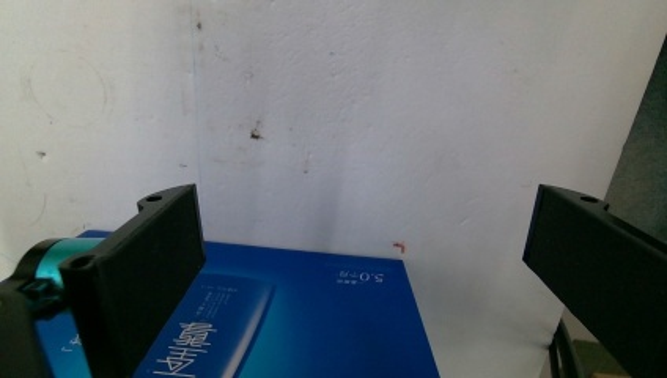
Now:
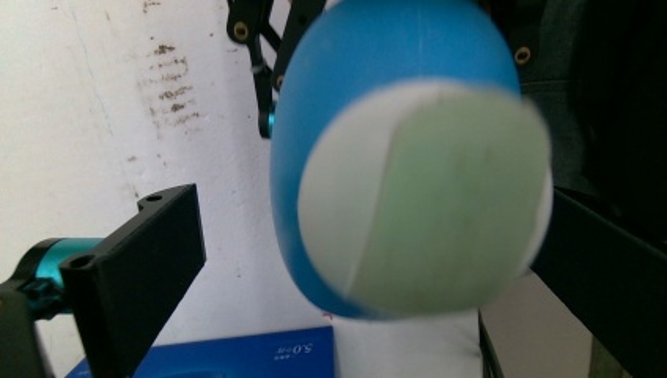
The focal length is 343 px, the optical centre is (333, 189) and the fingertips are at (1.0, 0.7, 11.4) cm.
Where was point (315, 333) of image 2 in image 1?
[386, 264]
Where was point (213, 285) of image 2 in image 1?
[272, 177]
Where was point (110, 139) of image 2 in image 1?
out of view
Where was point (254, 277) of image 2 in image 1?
[324, 177]
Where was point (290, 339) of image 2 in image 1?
[356, 264]
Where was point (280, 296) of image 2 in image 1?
[351, 210]
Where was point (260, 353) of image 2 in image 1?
[320, 272]
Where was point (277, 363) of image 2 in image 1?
[340, 286]
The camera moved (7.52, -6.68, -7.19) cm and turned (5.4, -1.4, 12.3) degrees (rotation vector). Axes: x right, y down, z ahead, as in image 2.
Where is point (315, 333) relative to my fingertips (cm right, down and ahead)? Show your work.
Match in image 1: (386, 264)
Lens distortion: small
With the camera's turn undone = (386, 264) rotated by (-5.4, 1.4, -12.3) degrees = (415, 284)
Shift in x = 415 − 315 = 100 px
Pixels from centre = 415 − 333 = 82 px
Depth = (focal length × move right − pixels from centre × move ahead) ÷ shift = (343 × 7.52 − 82 × (-7.19)) ÷ 100 = (2579.36 − (-589.58)) ÷ 100 = 3168.94 ÷ 100 = 31.7 cm
Right of the camera = (x − centre x) × depth ÷ focal length = (315 − 333) × 31.7 ÷ 343 = -1.7 cm
Down from the camera = (y − centre y) × depth ÷ focal length = (333 − 189) × 31.7 ÷ 343 = 13.3 cm
Offset = (right, down, depth) − fingertips = (-1.7, 13.3, 31.7) − (1.0, 0.7, 11.4) = (-2.7, 12.6, 20.3) cm
Between the fingers? no
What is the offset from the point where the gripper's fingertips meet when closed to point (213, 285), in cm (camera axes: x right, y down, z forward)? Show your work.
Match in image 1: (272, 177)
Lens distortion: small
With the camera's turn undone = (272, 177) rotated by (-5.4, 1.4, -12.3) degrees = (283, 221)
Shift in x = 283 − 213 = 70 px
Pixels from centre = 283 − 333 = -50 px
Depth = (focal length × move right − pixels from centre × move ahead) ÷ shift = (343 × 7.52 − (-50) × (-7.19)) ÷ 70 = (2579.36 − 359.5) ÷ 70 = 2219.86 ÷ 70 = 31.7 cm
Right of the camera ≈ -11.2 cm
Down from the camera ≈ 9.0 cm
Offset = (right, down, depth) − fingertips = (-11.2, 9.0, 31.7) − (1.0, 0.7, 11.4) = (-12.2, 8.3, 20.3) cm
Between the fingers? no
